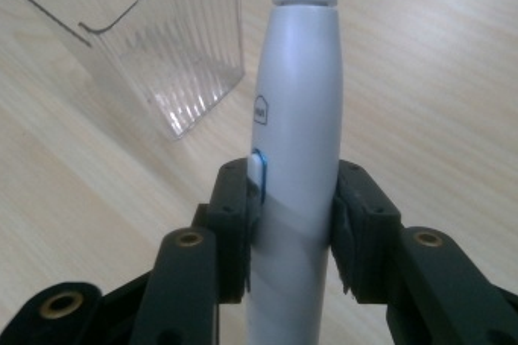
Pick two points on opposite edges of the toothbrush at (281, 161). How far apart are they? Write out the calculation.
Physical size ≈ 2.3 cm
Opposite edges: (249, 159), (337, 165)
Size in pixels = sqrt((337 - 249)^2 + (165 - 159)^2) = 88 px
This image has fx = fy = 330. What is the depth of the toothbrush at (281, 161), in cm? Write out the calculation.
Depth = focal length * physical size / size in pixels = 330 * 2.3 / 88 = 8.6 cm
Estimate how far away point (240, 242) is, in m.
0.07
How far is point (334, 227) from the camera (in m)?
0.09
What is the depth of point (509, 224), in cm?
19.6
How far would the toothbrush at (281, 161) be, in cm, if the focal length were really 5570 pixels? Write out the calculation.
Depth = focal length * physical size / size in pixels = 5570 * 2.3 / 88 = 145.6 cm
